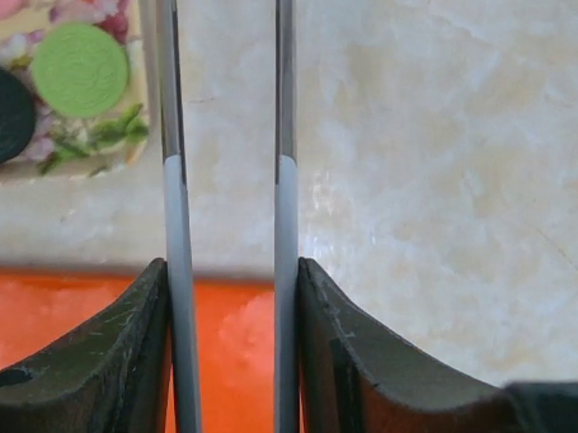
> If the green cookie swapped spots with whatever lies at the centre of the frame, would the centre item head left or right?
left
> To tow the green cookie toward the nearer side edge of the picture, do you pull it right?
no
